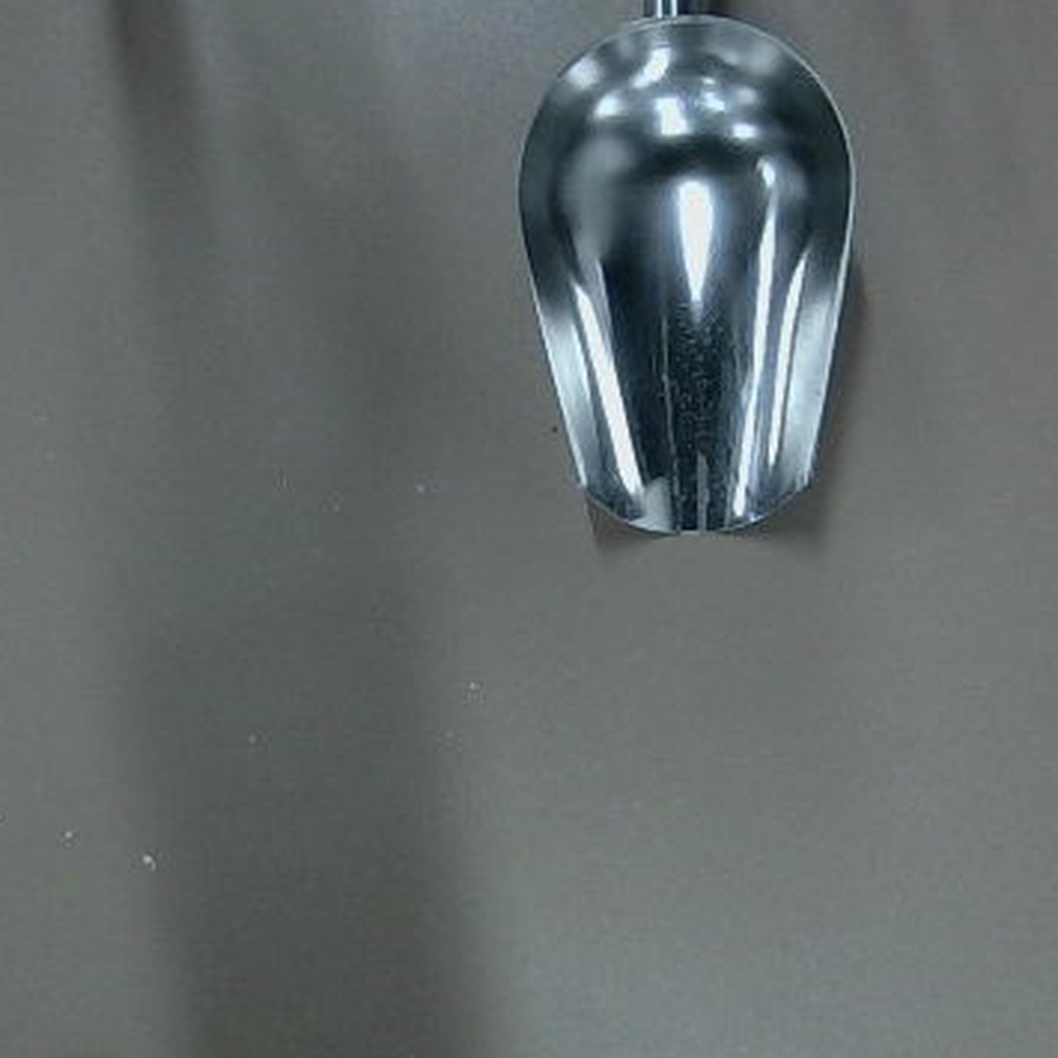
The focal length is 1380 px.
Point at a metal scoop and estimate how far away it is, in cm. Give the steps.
Position in the image: (686, 186)
Opposite edges: (526, 154), (847, 154)
Apparent size = 847 − 526 = 321 px
Real size ≈ 9.2 cm
Distance from the camera = focal length × real size ÷ apparent size = 1380 × 9.2 ÷ 321 = 39.6 cm
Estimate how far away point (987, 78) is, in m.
0.429
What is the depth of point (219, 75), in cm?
45.1
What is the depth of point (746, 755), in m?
0.415
